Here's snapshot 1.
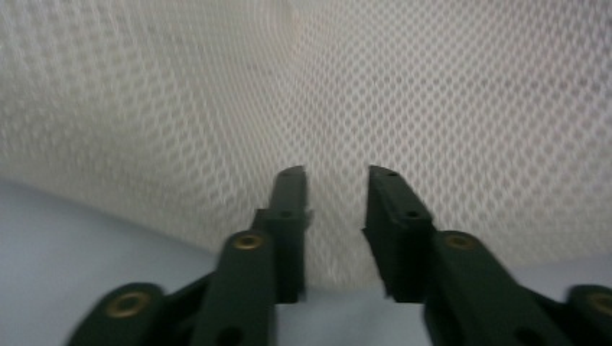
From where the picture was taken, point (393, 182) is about 9.5 cm away.
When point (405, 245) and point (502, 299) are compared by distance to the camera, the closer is point (502, 299).
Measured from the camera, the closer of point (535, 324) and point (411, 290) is point (535, 324).
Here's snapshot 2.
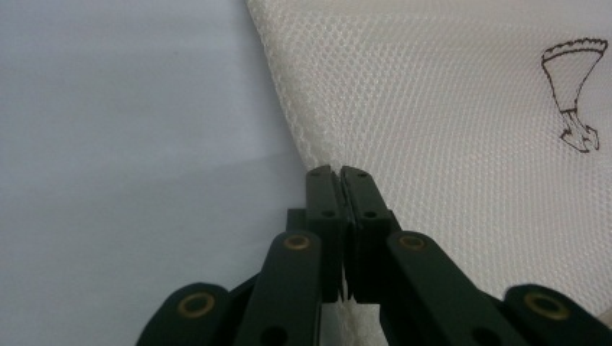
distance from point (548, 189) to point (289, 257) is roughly 17.5 cm
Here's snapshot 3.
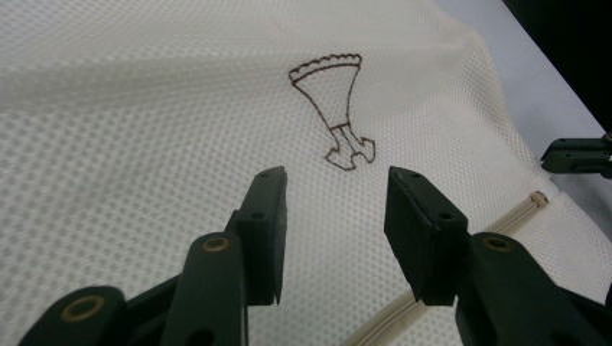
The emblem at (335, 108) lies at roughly 20.4 cm from the camera.
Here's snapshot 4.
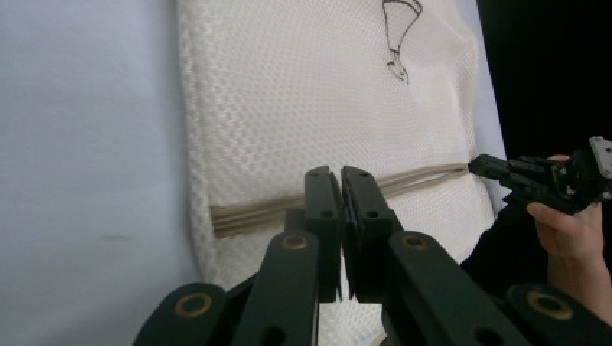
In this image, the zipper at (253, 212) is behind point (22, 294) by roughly 5.7 cm.
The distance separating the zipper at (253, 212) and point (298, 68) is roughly 8.9 cm.
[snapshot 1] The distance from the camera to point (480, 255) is 6.6 cm.
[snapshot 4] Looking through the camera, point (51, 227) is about 9.5 cm away.
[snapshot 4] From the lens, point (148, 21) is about 12.4 cm away.
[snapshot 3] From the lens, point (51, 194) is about 12.4 cm away.
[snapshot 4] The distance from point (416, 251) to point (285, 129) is 11.4 cm.
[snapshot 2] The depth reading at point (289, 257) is 6.4 cm.
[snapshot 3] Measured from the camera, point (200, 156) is 15.8 cm away.
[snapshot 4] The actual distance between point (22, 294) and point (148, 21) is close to 10.3 cm.
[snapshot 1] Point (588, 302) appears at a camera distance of 5.7 cm.
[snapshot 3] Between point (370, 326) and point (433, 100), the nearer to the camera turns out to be point (370, 326).
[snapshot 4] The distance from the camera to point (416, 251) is 6.8 cm.
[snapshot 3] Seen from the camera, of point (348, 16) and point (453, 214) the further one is point (348, 16).
